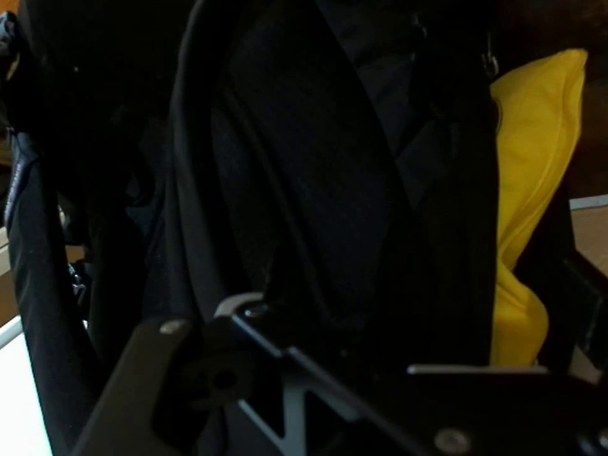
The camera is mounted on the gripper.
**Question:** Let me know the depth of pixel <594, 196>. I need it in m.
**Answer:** 0.324 metres.

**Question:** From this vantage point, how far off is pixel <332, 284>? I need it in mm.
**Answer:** 236 millimetres.

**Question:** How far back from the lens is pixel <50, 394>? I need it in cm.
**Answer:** 27.2 centimetres.

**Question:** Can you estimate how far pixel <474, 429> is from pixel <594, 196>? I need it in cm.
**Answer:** 31.8 centimetres.

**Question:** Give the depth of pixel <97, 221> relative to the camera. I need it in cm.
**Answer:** 36.1 centimetres.

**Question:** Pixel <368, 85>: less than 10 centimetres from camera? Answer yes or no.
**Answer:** No.

